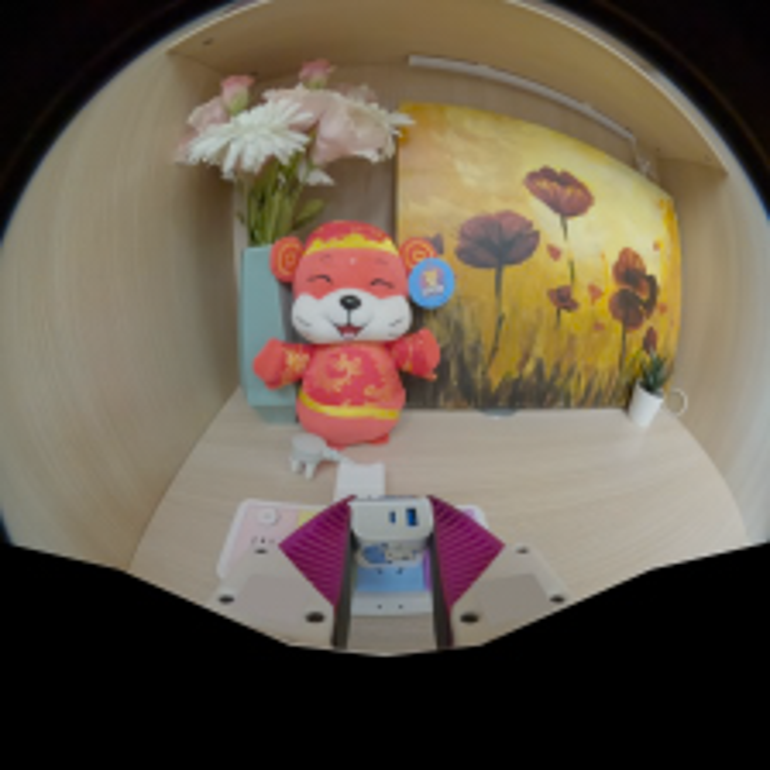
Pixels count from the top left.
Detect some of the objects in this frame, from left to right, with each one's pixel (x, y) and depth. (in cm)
pink power strip: [256, 524], 18.3 cm
teal vase: [266, 300], 27.1 cm
white plug: [307, 452], 25.8 cm
white power adapter: [307, 452], 25.8 cm
red plush toy: [348, 283], 24.6 cm
yellow flower painting: [565, 259], 29.9 cm

